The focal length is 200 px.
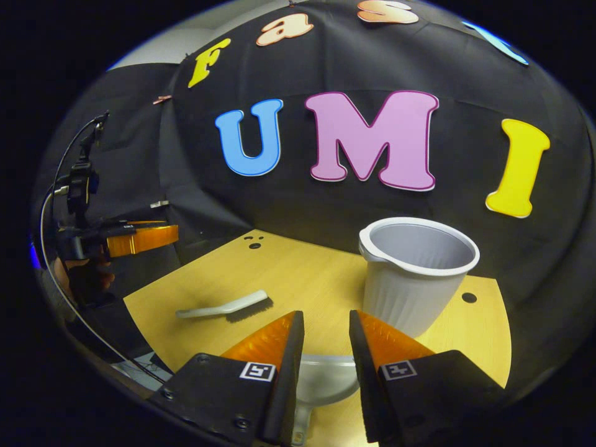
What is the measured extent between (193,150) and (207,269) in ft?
2.117

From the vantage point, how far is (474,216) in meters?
0.394

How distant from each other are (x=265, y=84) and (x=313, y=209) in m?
0.525

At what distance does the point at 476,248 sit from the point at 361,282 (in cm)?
36.4

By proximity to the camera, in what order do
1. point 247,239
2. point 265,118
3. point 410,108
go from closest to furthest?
point 410,108
point 265,118
point 247,239

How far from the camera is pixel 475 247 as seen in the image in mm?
227

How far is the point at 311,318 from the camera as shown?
0.426m

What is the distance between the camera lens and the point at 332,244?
73.6 cm

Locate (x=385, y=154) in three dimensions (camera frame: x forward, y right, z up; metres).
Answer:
(0.452, 0.220, 0.206)

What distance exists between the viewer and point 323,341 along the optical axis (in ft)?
1.156

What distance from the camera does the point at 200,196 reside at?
862 mm

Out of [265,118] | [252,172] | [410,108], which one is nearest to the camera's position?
[410,108]

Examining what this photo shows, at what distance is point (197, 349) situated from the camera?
1.036ft

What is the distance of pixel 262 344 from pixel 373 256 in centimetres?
22.3

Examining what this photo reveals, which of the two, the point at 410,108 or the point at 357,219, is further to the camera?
the point at 357,219

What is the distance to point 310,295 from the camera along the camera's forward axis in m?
0.509

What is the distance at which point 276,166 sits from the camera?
656 mm

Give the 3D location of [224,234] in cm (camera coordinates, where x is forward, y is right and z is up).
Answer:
(94.1, -36.8, -6.2)

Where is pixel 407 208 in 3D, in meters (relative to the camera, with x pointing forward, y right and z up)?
(0.505, 0.312, 0.052)

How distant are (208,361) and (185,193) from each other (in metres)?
0.965

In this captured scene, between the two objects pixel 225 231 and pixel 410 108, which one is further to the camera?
pixel 225 231

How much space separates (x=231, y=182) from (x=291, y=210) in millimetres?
307

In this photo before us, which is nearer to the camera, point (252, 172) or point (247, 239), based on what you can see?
point (252, 172)
